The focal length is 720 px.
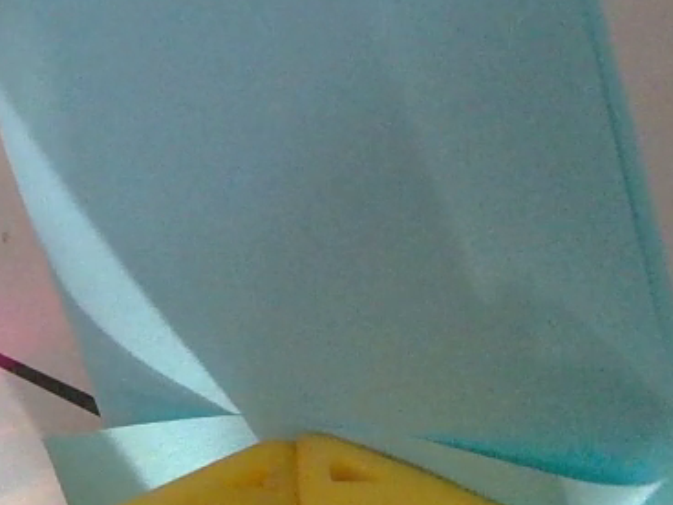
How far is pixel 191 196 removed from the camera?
0.094m

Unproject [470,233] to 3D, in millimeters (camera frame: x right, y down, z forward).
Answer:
(12, -2, 68)

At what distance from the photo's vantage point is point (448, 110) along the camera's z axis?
0.065 meters

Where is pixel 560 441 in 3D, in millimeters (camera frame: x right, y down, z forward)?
(20, 17, 68)

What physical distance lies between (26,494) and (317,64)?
0.497 ft

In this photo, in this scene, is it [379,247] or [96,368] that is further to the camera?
[96,368]

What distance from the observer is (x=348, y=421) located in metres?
0.087

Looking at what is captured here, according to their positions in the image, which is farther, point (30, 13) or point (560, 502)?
point (30, 13)

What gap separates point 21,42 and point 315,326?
0.068m

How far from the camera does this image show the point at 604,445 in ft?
0.215

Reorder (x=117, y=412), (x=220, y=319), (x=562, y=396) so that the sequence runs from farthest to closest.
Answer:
(x=117, y=412) > (x=220, y=319) > (x=562, y=396)

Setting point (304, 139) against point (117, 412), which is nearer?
point (304, 139)

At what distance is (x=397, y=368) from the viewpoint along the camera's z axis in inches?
3.12

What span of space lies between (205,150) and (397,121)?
3.0 cm

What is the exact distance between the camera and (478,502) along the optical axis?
0.074m

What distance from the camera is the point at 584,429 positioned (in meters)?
0.066

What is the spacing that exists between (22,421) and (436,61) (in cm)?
14.0

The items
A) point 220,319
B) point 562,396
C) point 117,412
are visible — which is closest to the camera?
point 562,396

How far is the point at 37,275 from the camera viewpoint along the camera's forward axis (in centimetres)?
13.5

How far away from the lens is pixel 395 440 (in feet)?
0.273

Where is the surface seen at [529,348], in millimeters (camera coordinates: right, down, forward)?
(17, 9, 68)

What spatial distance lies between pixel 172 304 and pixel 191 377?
11mm
